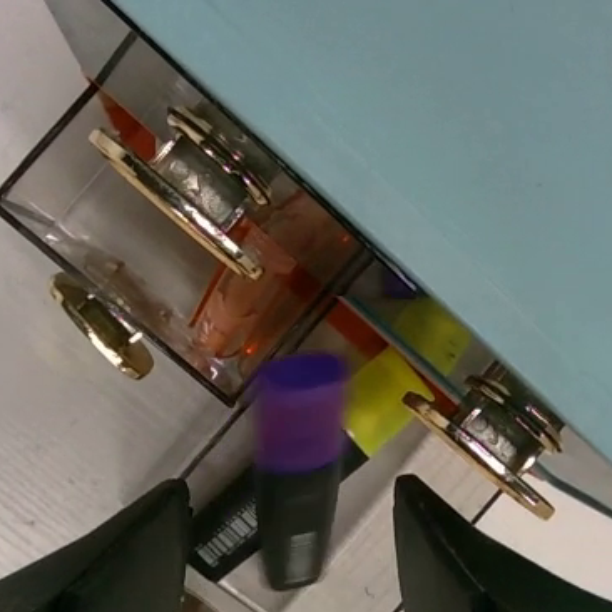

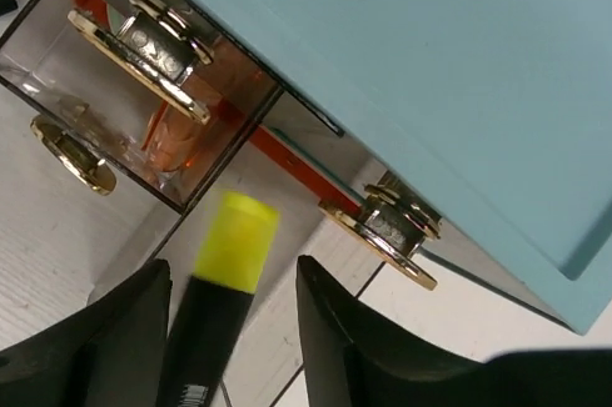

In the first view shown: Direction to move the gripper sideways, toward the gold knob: left.
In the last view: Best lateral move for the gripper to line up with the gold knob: left.
